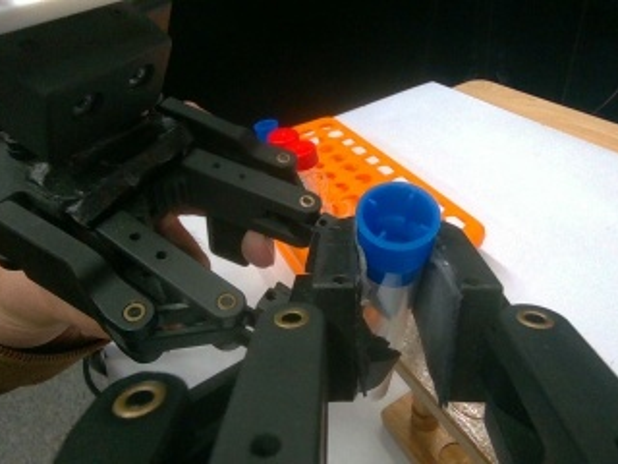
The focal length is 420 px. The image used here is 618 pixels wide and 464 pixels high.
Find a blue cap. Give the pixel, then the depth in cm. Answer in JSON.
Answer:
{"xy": [398, 227], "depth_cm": 7.5}

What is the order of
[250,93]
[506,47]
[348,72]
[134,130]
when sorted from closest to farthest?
1. [134,130]
2. [250,93]
3. [348,72]
4. [506,47]

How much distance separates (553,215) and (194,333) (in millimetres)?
340

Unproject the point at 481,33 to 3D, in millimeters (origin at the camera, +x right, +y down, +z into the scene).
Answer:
(621, -712, 1450)

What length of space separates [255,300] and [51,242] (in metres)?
0.222

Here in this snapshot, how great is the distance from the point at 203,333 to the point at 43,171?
0.065 m

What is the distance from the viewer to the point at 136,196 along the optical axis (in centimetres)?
13.7

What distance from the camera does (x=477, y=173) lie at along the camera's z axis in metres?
0.415

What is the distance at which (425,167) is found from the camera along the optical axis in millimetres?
439

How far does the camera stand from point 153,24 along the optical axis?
0.120 m

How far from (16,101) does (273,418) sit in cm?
10.2

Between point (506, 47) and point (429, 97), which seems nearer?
point (429, 97)

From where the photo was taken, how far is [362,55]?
1223 mm

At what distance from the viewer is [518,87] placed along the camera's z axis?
1475 mm

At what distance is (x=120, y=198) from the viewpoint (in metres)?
0.130

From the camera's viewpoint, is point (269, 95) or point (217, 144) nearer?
point (217, 144)

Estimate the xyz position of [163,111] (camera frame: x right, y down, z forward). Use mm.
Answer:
(-50, -42, 151)

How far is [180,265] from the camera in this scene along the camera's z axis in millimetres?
116
